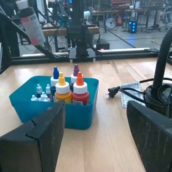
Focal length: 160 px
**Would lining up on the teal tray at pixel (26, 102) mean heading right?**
No

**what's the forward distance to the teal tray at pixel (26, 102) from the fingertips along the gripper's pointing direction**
18 cm

